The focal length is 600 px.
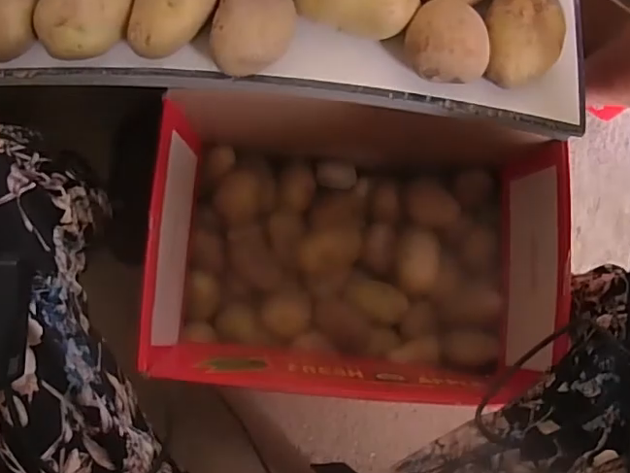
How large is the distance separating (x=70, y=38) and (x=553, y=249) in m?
0.46

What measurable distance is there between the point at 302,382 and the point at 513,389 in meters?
0.18

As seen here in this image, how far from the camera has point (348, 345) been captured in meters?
0.63

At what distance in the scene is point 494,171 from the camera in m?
0.68

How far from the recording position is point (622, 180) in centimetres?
82.1

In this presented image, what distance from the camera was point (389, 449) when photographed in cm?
73.1

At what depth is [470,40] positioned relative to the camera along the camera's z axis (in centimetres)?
35.4

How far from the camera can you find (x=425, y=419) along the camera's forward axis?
736mm

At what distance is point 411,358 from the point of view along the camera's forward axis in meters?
0.63

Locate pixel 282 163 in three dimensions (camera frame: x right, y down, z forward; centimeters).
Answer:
(-3.8, -8.5, 69.4)

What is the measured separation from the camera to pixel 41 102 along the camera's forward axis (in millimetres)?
680

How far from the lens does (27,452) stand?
0.31m

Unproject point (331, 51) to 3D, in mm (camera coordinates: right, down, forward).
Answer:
(11, -124, 388)

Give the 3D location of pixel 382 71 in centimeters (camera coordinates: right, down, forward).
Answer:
(4.5, -11.0, 38.7)
